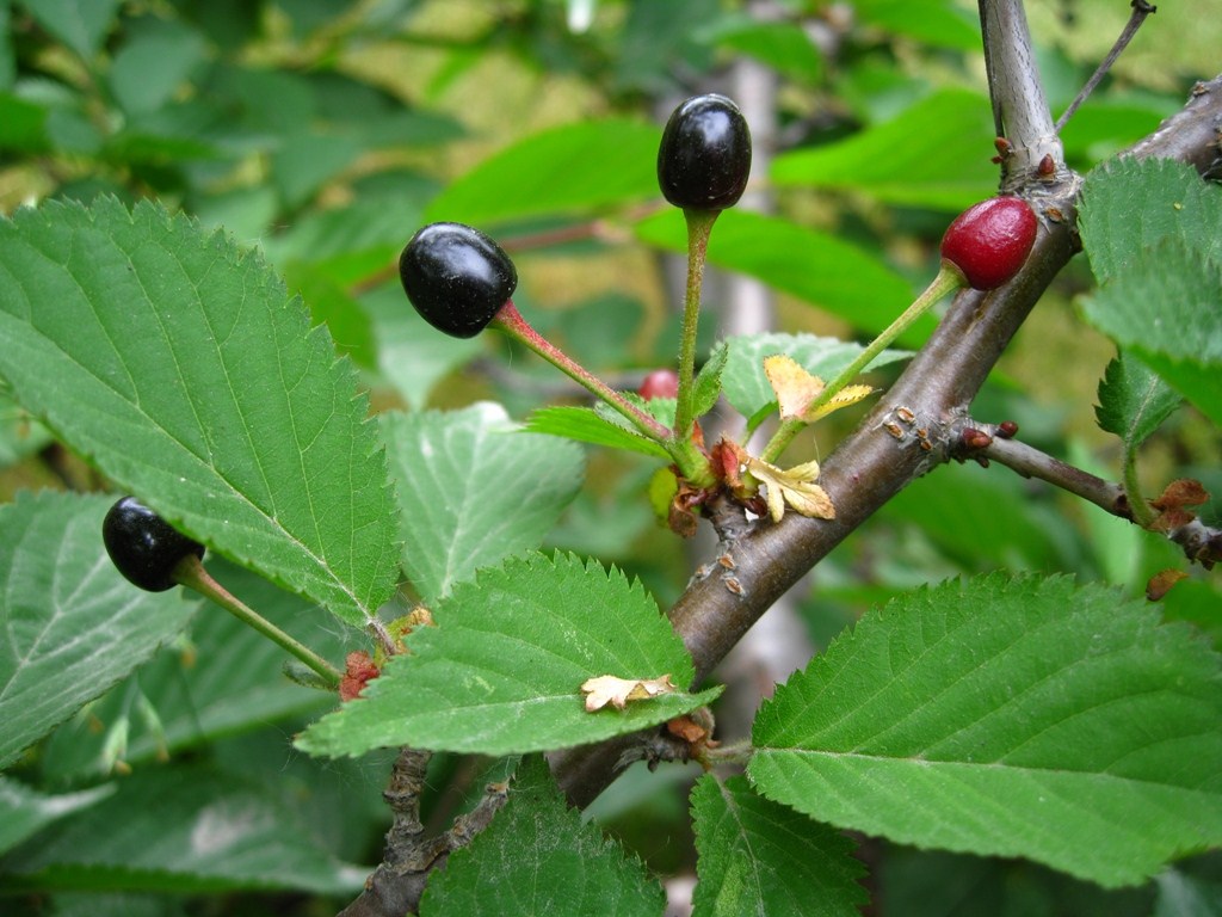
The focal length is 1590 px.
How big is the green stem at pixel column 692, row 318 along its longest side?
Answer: 2.1cm
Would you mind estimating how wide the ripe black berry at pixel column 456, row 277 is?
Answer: 0.9cm
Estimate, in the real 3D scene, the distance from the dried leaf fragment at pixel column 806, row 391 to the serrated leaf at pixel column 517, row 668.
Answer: 4.3cm
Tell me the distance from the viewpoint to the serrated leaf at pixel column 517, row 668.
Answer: 13.4cm
